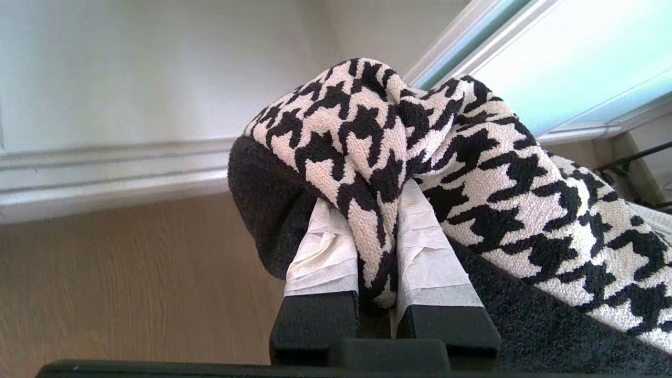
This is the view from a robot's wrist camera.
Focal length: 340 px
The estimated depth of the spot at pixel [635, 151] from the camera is 140.6 centimeters.
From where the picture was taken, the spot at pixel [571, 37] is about 56.4 centimeters away.
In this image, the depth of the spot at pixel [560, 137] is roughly 124.1 centimeters.
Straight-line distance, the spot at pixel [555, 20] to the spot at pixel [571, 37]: 9.4 centimeters.
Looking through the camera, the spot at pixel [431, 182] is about 12.8 centimeters away.
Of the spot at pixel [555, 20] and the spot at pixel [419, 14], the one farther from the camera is the spot at pixel [419, 14].
